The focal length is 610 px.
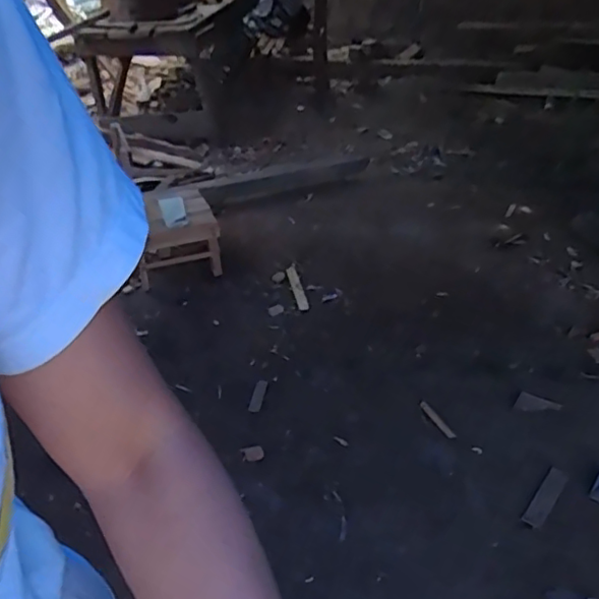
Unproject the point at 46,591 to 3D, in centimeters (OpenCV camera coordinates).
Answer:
(-14.0, 16.0, 30.7)

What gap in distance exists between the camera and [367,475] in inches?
62.24

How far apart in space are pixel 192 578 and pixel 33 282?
156 mm

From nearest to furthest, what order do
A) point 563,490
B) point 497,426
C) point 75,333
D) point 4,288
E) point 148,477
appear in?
point 4,288 → point 75,333 → point 148,477 → point 563,490 → point 497,426

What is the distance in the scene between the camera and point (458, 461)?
161.2 cm

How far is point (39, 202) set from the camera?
20.4 centimetres

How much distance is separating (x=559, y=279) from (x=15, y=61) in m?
2.427

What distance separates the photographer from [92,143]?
0.226 m

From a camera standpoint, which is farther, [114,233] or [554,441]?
[554,441]

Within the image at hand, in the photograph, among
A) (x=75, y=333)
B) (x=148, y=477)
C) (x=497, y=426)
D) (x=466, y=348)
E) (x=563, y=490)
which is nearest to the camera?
(x=75, y=333)

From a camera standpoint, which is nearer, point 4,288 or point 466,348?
point 4,288

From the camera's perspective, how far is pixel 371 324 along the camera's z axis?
216.5cm

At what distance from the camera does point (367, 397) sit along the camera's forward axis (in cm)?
182.5

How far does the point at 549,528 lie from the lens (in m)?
1.435

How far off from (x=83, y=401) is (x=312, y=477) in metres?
1.406

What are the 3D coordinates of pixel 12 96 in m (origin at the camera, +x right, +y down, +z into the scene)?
(-0.088, -0.061, 0.193)

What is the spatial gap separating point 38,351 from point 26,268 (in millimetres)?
34

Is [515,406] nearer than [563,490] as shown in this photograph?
No

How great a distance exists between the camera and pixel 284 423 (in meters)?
1.775

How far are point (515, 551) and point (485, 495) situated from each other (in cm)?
16.7

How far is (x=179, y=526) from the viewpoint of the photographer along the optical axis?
28.0 cm

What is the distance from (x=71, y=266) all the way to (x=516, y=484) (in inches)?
60.70

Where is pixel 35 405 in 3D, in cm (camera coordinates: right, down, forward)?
(-10.8, 4.3, 23.9)
